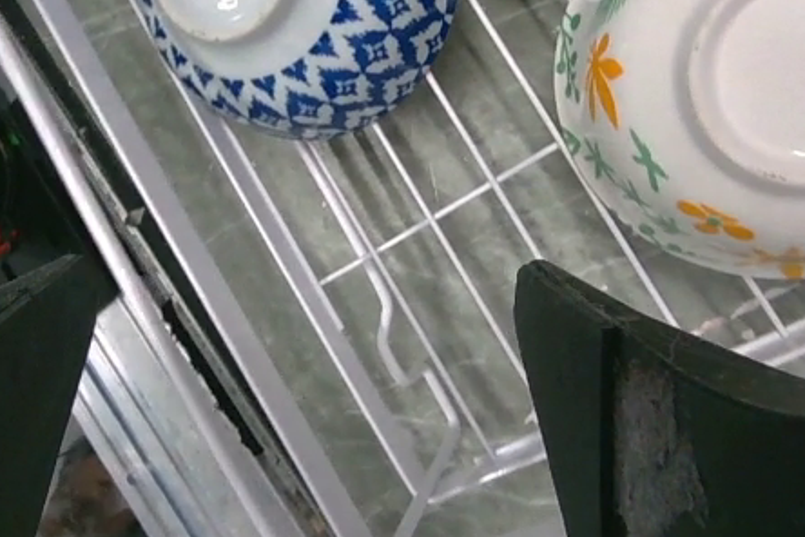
Input: Give the horizontal offset in the image from the fingertips to the bowl seen at (726, 66). (Unit: mm) Tell me briefly.
Output: From here, 95 millimeters to the right.
Input: Question for the scene: gripper goes 100 millimeters ahead in its facing direction — is the rack seen at (785, 323) still beyond it?
Output: no
Input: tcp to the bowl seen at (726, 66) along the approach axis, how far
(Unit: mm) Tell me briefly.
Output: 44 millimeters.
Input: Do I correct left or right to get aligned with the rack seen at (785, 323)? Tell me briefly.
Output: Right!
